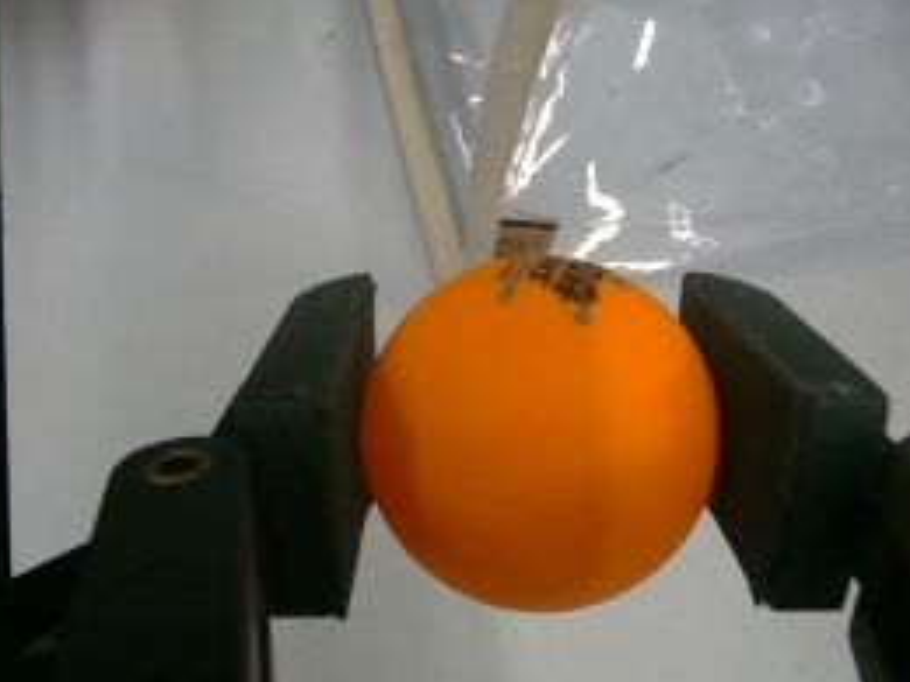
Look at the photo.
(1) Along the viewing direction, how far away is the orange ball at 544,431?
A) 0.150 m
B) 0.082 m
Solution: B) 0.082 m
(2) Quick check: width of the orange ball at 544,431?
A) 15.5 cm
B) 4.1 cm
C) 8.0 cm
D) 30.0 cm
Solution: B) 4.1 cm
